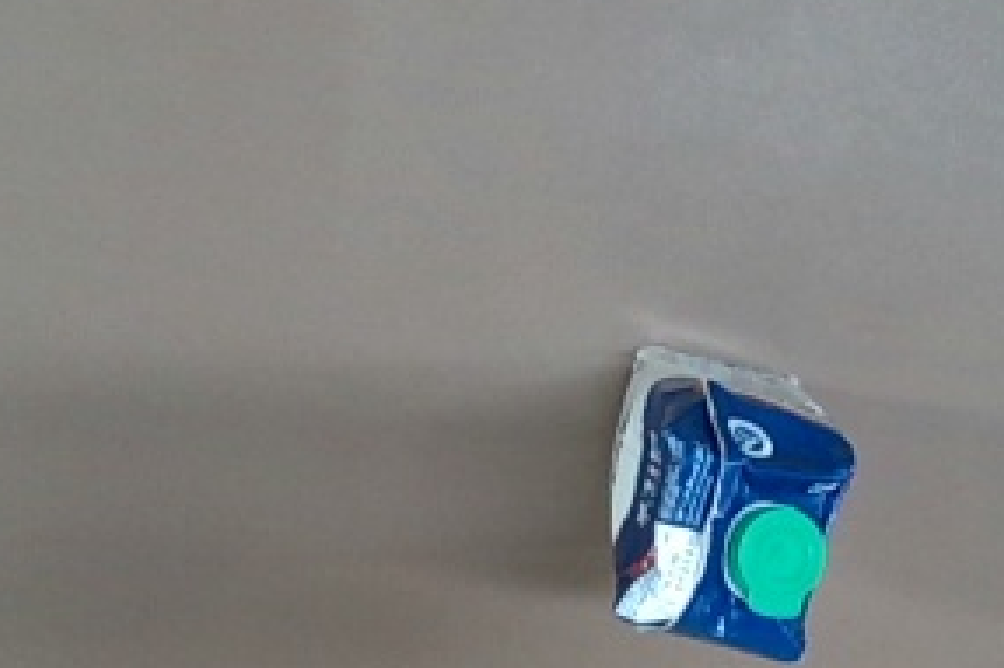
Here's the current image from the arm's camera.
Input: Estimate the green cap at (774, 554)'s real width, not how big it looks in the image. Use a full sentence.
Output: Edge to edge, the green cap at (774, 554) spans 1.3 inches.
